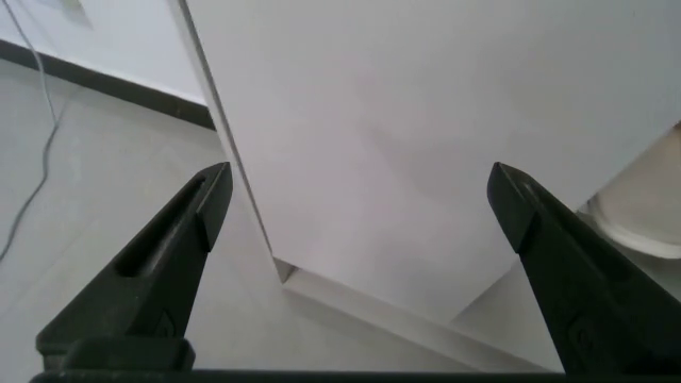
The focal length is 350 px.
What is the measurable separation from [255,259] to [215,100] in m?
0.463

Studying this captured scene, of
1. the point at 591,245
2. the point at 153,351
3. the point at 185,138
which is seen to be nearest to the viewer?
the point at 153,351

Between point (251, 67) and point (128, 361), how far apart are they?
227 millimetres

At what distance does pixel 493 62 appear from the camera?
0.596ft

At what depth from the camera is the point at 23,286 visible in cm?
66.3

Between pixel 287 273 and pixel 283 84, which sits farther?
pixel 287 273

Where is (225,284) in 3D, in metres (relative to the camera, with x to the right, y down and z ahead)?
(-0.220, 0.181, 0.671)

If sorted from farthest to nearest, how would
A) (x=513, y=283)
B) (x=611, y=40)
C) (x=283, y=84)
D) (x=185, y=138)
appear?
(x=185, y=138), (x=513, y=283), (x=283, y=84), (x=611, y=40)

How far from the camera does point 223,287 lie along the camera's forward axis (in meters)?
0.667

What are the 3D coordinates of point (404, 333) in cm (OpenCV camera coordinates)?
(12.0, 25.8, 62.6)

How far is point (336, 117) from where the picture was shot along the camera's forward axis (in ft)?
0.839

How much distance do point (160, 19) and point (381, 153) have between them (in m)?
0.616

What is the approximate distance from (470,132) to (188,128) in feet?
2.618

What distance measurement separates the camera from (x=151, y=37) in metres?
0.701

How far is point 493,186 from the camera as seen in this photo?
12.6 centimetres

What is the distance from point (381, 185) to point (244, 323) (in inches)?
18.46

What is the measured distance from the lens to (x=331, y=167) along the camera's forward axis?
0.305m

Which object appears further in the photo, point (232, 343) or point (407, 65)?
point (232, 343)

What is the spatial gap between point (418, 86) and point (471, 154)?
2.43 inches

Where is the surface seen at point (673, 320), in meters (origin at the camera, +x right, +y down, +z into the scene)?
(0.065, 0.025, 0.067)

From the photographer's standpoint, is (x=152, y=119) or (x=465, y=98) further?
(x=152, y=119)

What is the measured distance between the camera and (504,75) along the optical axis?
7.27 inches

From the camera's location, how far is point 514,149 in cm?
21.7
